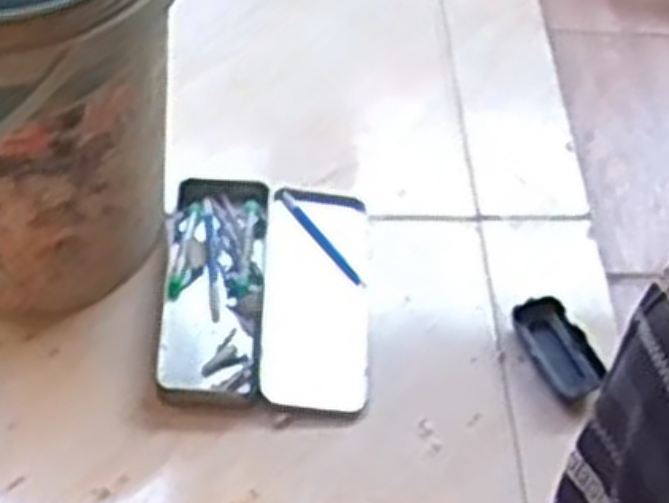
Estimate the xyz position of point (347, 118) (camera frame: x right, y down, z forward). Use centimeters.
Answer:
(1.4, -14.1, 128.2)

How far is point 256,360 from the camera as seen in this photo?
1.11 metres

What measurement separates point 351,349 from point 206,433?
0.16 meters

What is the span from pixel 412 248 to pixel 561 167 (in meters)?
0.21

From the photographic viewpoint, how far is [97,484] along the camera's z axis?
40.23 inches

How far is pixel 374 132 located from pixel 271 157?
11.4cm

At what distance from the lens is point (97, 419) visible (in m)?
1.03

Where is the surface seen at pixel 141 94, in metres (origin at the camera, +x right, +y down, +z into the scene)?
(-0.164, -0.133, 1.022)

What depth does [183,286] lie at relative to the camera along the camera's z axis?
116.1 centimetres

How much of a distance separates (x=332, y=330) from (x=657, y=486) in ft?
2.07

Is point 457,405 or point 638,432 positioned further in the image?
point 457,405

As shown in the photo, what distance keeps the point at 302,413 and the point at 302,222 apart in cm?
21.6

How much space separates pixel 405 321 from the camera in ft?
3.78

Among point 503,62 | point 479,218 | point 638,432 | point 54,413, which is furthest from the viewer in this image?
point 503,62

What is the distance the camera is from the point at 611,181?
1363 millimetres

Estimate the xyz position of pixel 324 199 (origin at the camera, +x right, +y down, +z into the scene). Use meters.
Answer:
(-0.011, -0.053, 1.229)

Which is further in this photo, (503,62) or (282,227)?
(503,62)

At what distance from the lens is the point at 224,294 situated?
1.15m

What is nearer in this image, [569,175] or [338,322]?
[338,322]

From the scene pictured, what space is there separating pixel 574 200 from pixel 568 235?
65mm

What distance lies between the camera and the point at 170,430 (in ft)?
3.43

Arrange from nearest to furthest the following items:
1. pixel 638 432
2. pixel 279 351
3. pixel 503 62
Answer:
pixel 638 432, pixel 279 351, pixel 503 62

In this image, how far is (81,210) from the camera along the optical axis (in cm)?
103.9
